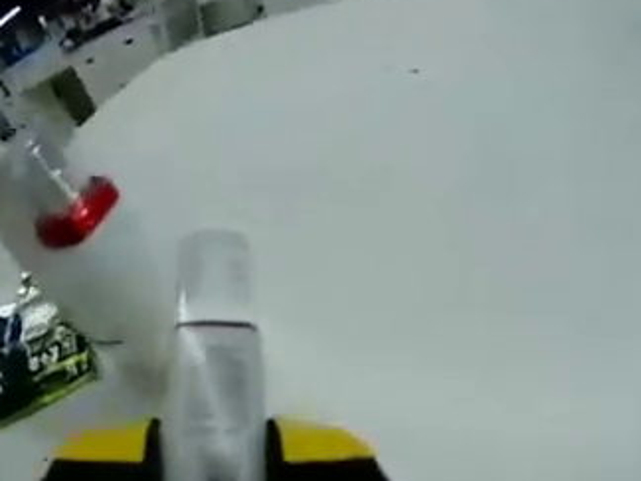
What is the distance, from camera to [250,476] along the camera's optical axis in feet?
0.30

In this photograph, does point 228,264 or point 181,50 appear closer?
point 228,264

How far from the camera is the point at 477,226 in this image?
0.848 ft

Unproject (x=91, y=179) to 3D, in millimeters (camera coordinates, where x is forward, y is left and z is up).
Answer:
(159, 98, 27)

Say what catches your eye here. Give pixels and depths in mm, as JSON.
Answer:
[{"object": "white desk", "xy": [539, 202], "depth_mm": 256}]

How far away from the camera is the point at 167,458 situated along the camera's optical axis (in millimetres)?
89

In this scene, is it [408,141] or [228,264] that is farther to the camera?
[408,141]

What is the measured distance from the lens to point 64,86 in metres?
3.11

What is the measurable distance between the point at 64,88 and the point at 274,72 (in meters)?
3.56

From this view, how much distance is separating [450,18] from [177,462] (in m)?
0.69

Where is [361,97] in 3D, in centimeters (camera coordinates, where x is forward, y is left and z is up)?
(44.2, -5.0, 15.6)

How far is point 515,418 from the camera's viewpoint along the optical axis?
165 mm

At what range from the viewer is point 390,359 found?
0.684 feet

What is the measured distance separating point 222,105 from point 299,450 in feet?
1.77

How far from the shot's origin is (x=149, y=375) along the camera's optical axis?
0.24m

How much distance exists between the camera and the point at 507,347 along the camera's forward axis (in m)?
0.19

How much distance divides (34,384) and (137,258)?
0.591 ft
